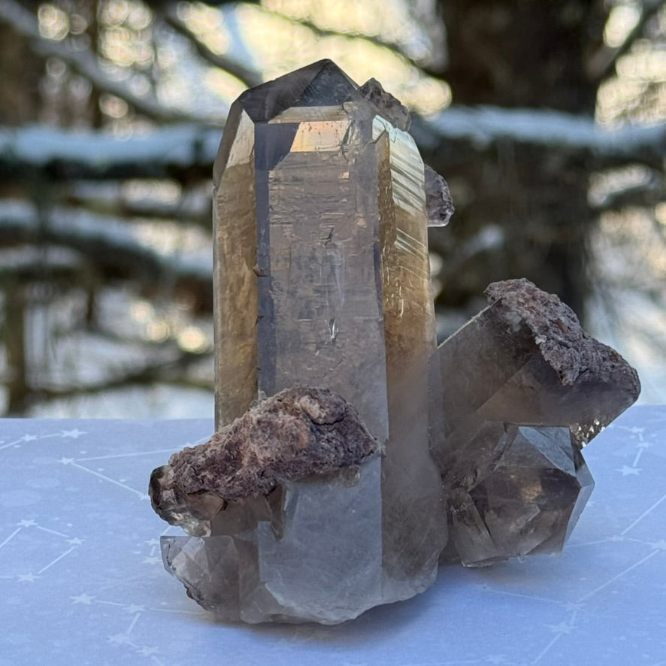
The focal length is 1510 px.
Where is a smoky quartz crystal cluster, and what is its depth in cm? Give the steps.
Location: (366, 380)
Endpoints: (316, 65), (398, 597)
Apparent size = sqrt((398 - 316)^2 + (597 - 65)^2) = 538 px
Real size: about 7.9 cm
Depth = focal length * real size / apparent size = 1510 * 7.9 / 538 = 22.2 cm
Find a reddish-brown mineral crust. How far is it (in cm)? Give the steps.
Location: (263, 452)
Endpoints: (152, 497), (358, 416)
Apparent size = sqrt((358 - 152)^2 + (497 - 416)^2) = 221 px
Real size: about 3.0 cm
Depth = focal length * real size / apparent size = 1510 * 3.0 / 221 = 20.5 cm
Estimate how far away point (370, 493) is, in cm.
21.2
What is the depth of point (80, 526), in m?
0.254
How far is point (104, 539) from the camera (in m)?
0.248
